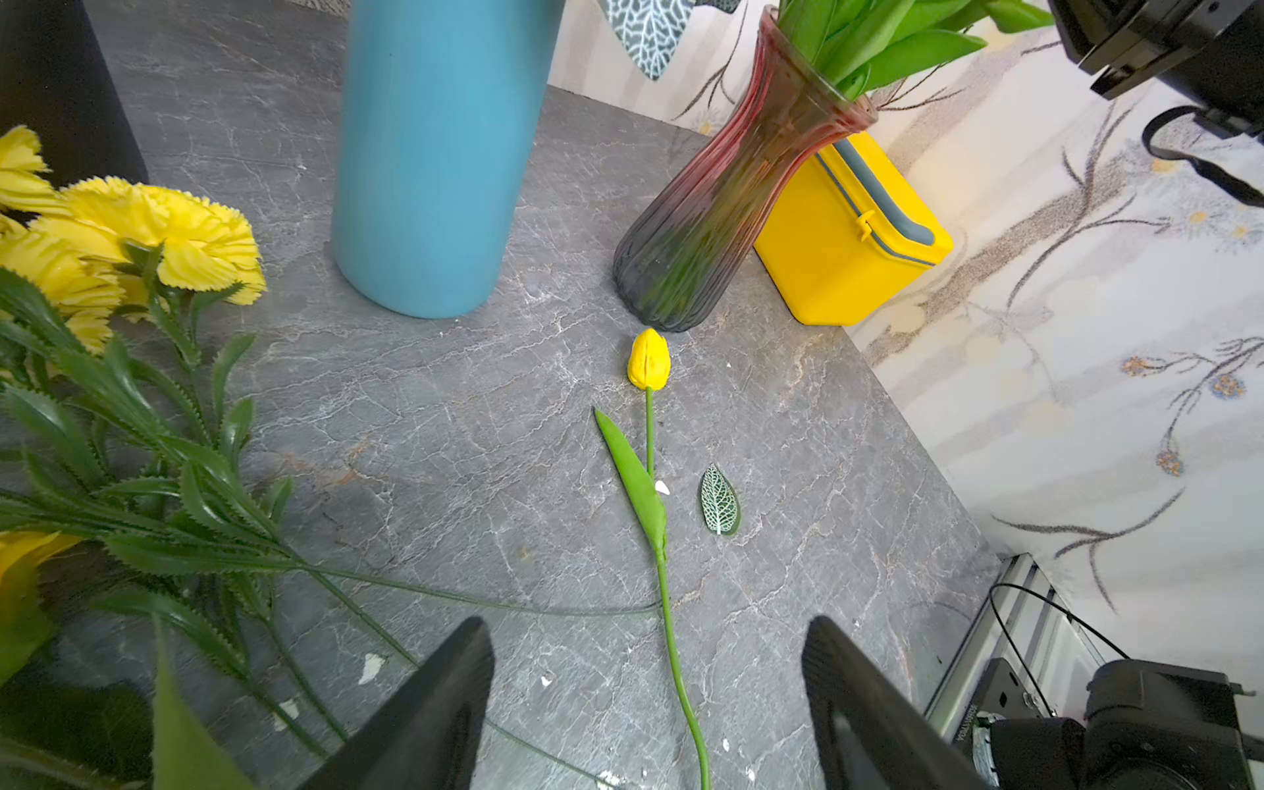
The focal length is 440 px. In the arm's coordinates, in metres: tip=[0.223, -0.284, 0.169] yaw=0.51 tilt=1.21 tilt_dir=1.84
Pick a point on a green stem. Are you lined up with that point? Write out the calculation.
Green stem: pixel (300, 679)
Where the gripper would land if it went straight down: (465, 706)
Offset right in the image ≈ -0.066 m
Offset up in the image ≈ 0.006 m
Image right, in the arm's axes = (cos(yaw), sin(yaw)) = (cos(0.51), sin(0.51)) = (0.873, 0.488)
Image up, in the arm's axes = (-sin(yaw), cos(yaw)) = (-0.488, 0.873)
Move = offset right * image right + offset up * image up = -0.066 * (0.873, 0.488) + 0.006 * (-0.488, 0.873) = (-0.061, -0.027) m
Target = tip + move = (0.223, -0.284) + (-0.061, -0.027) = (0.162, -0.311) m
Distance to move = sqrt((-0.061)^2 + (-0.027)^2) = 0.067 m
Lined up (within 0.02 m)? 0.067 >= 0.02, so no
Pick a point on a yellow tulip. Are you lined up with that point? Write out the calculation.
Yellow tulip: pixel (652, 357)
Where the gripper would land if it went straight down: (465, 706)
Offset right in the image ≈ 0.084 m
Offset up in the image ≈ 0.211 m
Image right, in the arm's axes = (cos(yaw), sin(yaw)) = (cos(0.51), sin(0.51)) = (0.873, 0.488)
Image up, in the arm's axes = (-sin(yaw), cos(yaw)) = (-0.488, 0.873)
Move = offset right * image right + offset up * image up = 0.084 * (0.873, 0.488) + 0.211 * (-0.488, 0.873) = (-0.030, 0.225) m
Target = tip + move = (0.223, -0.284) + (-0.030, 0.225) = (0.193, -0.059) m
Distance to move = sqrt((-0.030)^2 + 0.225^2) = 0.227 m
Lined up (within 0.02 m)? 0.227 >= 0.02, so no
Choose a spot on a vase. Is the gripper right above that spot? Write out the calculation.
Vase: pixel (686, 242)
Where the gripper would land if it went straight down: (465, 706)
Offset right in the image ≈ 0.082 m
Offset up in the image ≈ 0.278 m
Image right, in the arm's axes = (cos(yaw), sin(yaw)) = (cos(0.51), sin(0.51)) = (0.873, 0.488)
Image up, in the arm's axes = (-sin(yaw), cos(yaw)) = (-0.488, 0.873)
Move = offset right * image right + offset up * image up = 0.082 * (0.873, 0.488) + 0.278 * (-0.488, 0.873) = (-0.064, 0.283) m
Target = tip + move = (0.223, -0.284) + (-0.064, 0.283) = (0.159, -0.001) m
Distance to move = sqrt((-0.064)^2 + 0.283^2) = 0.290 m
Lined up (within 0.02 m)? 0.290 >= 0.02, so no
